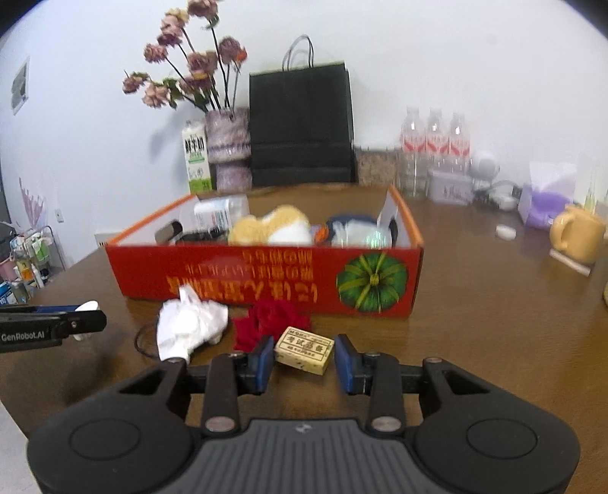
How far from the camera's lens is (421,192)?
598 millimetres

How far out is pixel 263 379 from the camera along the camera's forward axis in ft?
0.32

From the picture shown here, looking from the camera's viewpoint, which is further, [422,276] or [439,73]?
[439,73]

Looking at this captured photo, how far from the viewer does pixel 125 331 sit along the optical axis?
0.809 feet

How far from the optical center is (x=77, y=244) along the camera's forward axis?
1239mm

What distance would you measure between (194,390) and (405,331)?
7.49 inches

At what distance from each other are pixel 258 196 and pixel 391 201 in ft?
0.69

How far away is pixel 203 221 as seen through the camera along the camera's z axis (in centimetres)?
39.5

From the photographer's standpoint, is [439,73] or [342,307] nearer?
[342,307]

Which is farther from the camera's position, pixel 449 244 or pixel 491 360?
pixel 449 244

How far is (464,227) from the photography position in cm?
44.3

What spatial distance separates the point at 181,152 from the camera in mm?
839

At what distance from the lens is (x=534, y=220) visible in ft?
1.42

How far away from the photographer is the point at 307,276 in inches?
9.29

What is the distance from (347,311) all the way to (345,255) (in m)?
0.06

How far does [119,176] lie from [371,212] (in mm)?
1070

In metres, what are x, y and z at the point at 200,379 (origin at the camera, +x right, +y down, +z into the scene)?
(-0.036, 0.036, 0.088)

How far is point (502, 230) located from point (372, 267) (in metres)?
0.35

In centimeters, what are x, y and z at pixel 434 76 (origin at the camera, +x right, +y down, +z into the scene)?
(34.0, -51.9, 54.9)

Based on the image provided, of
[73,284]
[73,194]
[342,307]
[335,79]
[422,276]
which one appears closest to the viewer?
[342,307]

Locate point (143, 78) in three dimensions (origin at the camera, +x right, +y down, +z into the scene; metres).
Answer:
(-0.455, -0.554, 0.558)

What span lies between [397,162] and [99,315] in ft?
2.11

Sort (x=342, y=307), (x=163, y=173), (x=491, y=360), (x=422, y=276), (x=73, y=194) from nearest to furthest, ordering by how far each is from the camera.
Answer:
(x=491, y=360), (x=342, y=307), (x=422, y=276), (x=163, y=173), (x=73, y=194)
